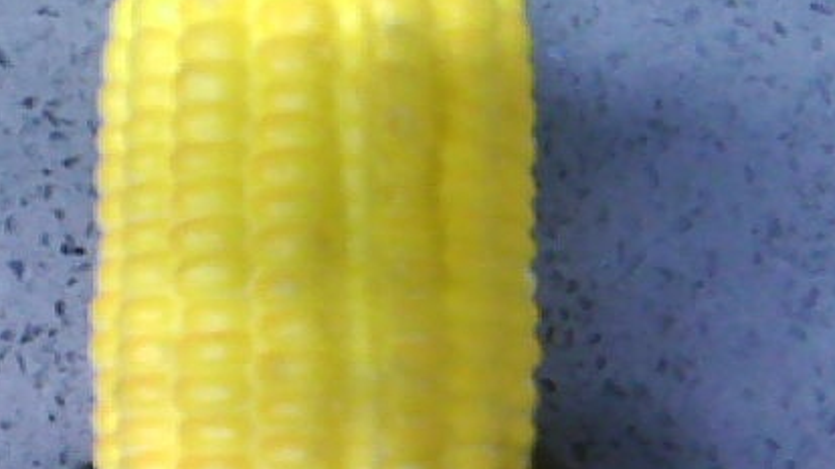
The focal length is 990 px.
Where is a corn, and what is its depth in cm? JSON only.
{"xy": [314, 312], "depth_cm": 9.4}
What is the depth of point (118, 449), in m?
0.098
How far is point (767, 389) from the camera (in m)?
0.147
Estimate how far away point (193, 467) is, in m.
0.094
